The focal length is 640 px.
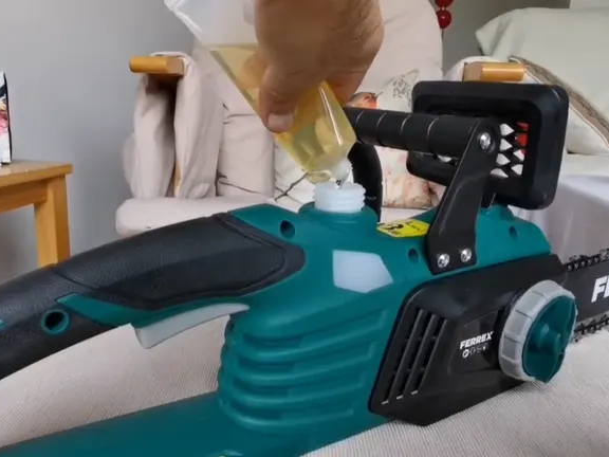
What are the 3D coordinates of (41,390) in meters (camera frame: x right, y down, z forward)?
(-0.21, 0.13, 0.51)

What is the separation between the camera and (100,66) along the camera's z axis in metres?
1.76

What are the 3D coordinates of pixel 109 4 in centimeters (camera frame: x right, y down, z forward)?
(-54, -62, 174)

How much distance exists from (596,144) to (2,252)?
160cm

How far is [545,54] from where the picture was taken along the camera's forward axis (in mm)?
1979

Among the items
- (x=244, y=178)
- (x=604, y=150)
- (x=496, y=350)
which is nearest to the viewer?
(x=496, y=350)

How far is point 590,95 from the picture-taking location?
6.34ft

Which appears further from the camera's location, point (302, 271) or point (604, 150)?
point (604, 150)

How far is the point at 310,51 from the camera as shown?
0.35 meters

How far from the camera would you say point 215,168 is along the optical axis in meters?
1.40

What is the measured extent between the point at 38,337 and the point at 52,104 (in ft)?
4.70

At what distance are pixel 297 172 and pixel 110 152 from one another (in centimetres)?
63

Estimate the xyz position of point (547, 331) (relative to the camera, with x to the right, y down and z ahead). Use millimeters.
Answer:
(200, 85, 535)

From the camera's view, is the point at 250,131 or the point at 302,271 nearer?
the point at 302,271

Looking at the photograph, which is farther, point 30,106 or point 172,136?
point 30,106

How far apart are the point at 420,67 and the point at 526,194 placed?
1198 mm

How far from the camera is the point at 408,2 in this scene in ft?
5.74

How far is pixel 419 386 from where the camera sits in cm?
50

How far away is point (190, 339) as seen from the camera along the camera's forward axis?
2.09 ft

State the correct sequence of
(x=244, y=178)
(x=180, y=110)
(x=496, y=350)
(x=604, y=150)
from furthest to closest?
(x=604, y=150), (x=244, y=178), (x=180, y=110), (x=496, y=350)

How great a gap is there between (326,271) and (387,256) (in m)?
0.06

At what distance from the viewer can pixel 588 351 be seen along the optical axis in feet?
2.11

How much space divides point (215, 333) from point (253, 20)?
36 centimetres
